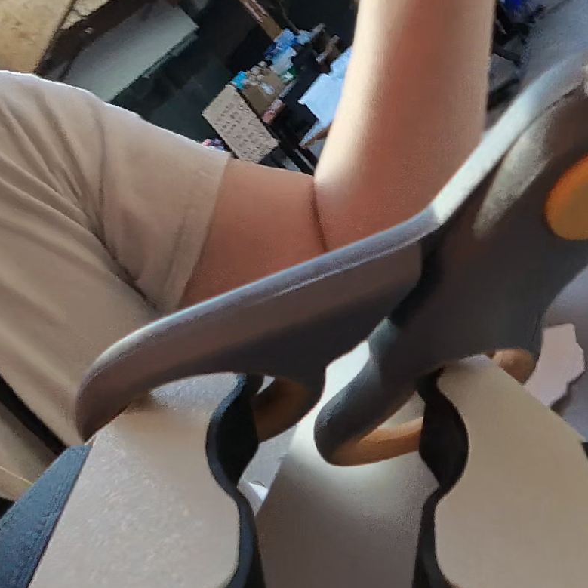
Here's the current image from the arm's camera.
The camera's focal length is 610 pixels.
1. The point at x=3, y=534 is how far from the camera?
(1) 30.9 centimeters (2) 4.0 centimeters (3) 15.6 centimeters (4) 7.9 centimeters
(4)
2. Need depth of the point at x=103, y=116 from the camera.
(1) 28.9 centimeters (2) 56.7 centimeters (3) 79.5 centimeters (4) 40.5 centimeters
(4)
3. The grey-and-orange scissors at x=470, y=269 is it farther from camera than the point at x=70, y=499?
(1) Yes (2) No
(1)
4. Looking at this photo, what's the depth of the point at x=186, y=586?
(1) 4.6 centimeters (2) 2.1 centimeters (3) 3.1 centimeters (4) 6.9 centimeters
(4)
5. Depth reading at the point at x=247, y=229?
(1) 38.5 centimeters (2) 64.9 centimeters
(1)
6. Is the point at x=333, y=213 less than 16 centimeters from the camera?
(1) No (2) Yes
(1)
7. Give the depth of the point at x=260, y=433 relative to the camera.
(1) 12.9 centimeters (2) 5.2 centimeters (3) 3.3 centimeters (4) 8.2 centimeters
(1)
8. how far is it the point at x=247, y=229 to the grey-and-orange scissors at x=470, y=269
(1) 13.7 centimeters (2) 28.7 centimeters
(2)
